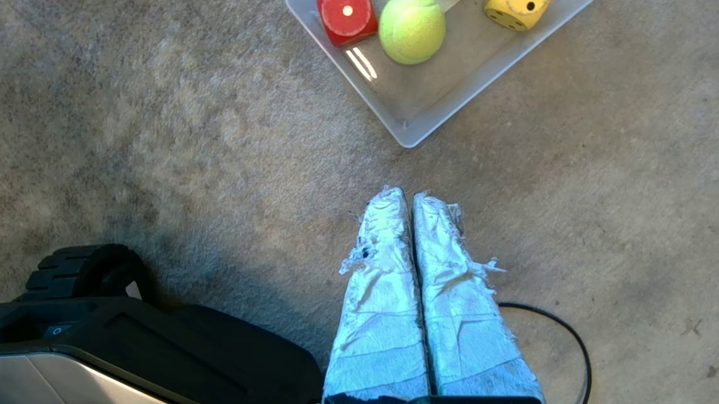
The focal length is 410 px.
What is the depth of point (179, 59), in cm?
44.0
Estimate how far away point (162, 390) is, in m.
0.293
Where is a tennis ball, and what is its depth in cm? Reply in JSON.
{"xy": [401, 30], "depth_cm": 37.5}
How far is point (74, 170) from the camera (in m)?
0.480
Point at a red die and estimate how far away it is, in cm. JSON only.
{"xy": [356, 29], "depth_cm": 38.1}
